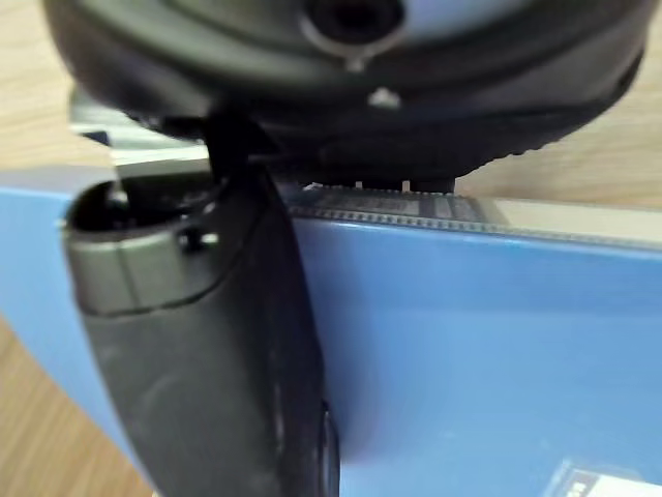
Prompt: If I'm looking through this camera, how far away is the spot at (415, 426)?
Response: about 9.7 centimetres

Prompt: Is the spot at (432, 385) nearer to the point the photo was taken from than the spot at (245, 17)? Return a boolean.
Response: false

Prompt: From the camera's point of view, is the blue folder at (495, 352) more than 11 centimetres away? Return a boolean.
Response: false

Prompt: Would you say the spot at (305, 158) is behind the spot at (549, 183), depth-wise, from the camera's view? Return a boolean.
Response: false

Prompt: Distance of the spot at (390, 154) from the lens?
Response: about 6.7 centimetres

Prompt: Tell me the distance from the viewpoint to the spot at (387, 320).
Response: about 8.0 centimetres

